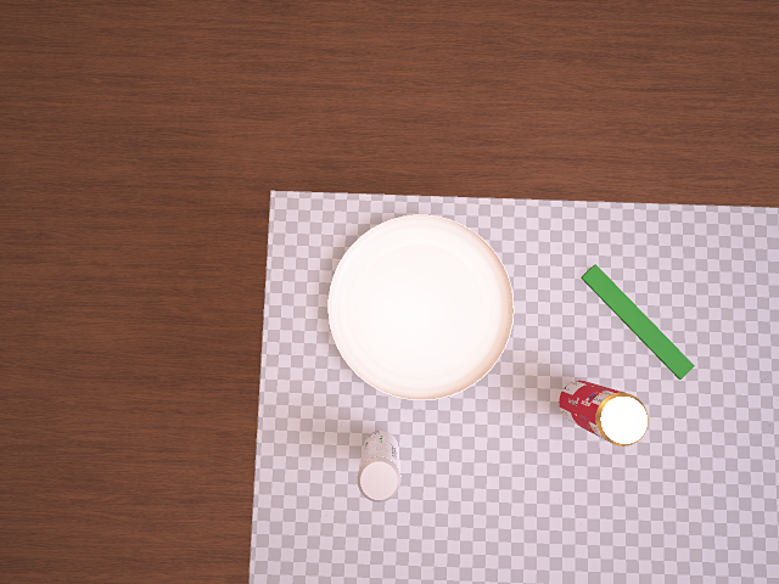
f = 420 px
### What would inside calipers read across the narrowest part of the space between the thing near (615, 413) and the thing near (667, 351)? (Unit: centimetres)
10.3cm.

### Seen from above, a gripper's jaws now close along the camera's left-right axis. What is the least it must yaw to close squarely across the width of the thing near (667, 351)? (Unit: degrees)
45°.

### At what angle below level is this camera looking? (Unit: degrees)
86°.

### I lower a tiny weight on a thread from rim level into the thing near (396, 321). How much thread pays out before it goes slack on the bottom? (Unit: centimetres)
2.0cm.

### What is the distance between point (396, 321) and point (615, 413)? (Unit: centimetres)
31.6cm.

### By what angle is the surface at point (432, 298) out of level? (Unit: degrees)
0°.

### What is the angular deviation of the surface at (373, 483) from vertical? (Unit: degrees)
90°.

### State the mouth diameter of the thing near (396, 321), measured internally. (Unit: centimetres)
27.8cm.

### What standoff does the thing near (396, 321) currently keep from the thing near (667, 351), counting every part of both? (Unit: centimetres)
11.7cm.

